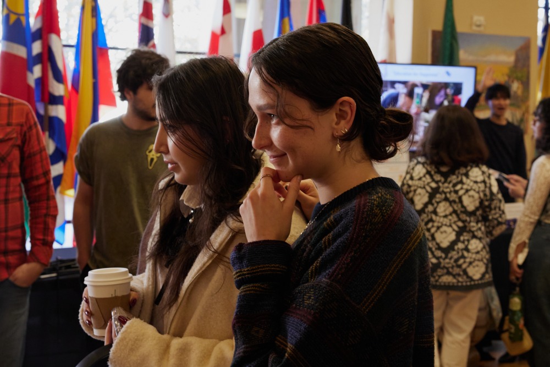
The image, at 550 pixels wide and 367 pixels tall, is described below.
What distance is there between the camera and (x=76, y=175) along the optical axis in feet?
11.0

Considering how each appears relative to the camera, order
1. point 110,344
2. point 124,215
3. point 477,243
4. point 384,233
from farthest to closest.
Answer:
point 477,243, point 124,215, point 110,344, point 384,233

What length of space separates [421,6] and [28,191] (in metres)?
3.83

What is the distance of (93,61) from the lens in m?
3.39

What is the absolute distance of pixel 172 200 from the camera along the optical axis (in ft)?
5.10

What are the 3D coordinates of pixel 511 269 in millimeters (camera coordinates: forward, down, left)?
(3338, 559, -1544)

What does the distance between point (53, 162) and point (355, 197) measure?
285cm

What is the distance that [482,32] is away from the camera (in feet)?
16.3

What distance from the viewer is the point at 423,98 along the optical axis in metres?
4.11

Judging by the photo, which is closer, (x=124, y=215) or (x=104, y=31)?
(x=124, y=215)

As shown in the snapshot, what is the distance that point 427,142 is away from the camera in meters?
3.06

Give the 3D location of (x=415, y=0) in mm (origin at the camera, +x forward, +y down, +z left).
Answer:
(4715, -1682, -1294)

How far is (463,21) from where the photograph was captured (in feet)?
16.1

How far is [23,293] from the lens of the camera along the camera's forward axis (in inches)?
87.7

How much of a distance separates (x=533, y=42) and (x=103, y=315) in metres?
5.30

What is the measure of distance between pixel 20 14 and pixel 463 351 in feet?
11.4

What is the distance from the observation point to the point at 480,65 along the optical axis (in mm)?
4922

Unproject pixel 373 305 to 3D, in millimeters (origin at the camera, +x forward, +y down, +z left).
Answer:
(837, 199, -161)

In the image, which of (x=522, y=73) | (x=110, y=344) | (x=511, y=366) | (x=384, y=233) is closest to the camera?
(x=384, y=233)

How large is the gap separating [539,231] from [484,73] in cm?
213

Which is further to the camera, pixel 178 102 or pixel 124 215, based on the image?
pixel 124 215

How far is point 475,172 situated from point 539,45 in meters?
3.40

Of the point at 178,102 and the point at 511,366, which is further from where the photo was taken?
the point at 511,366
